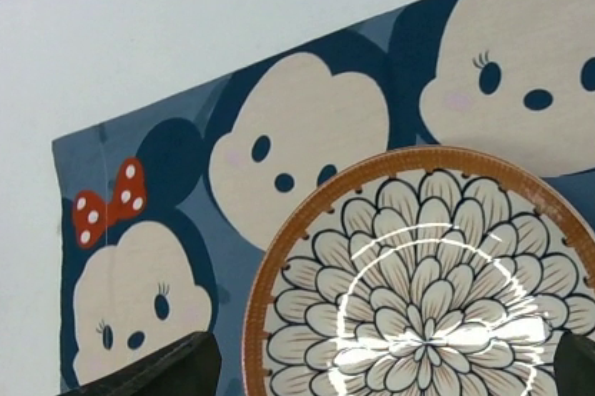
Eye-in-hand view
Which side of the frame, left or right, holds the round floral plate near (418, 295)?
right
Which side of the image centre is crowded by the round floral plate near (418, 295), left or right?
right
In the picture, is moving to the red dotted bow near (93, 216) from the centre a move away from or towards the left edge?
towards
